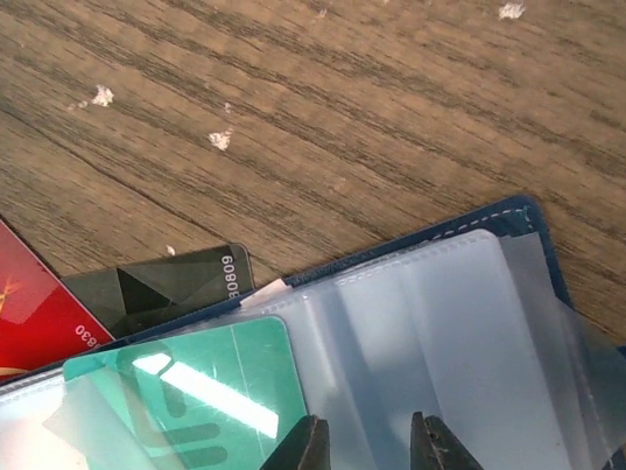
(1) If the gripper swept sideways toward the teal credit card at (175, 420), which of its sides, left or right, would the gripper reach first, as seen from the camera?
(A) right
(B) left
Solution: A
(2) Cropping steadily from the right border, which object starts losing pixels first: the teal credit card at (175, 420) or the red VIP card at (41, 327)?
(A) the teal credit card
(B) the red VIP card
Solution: A
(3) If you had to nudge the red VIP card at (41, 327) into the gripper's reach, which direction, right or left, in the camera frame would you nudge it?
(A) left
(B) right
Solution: B
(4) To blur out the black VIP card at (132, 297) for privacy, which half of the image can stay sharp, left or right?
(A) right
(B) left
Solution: A
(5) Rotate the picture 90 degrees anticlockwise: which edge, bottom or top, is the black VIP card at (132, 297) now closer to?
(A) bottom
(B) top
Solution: A
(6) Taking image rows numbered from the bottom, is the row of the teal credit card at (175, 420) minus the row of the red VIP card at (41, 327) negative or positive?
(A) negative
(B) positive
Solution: A
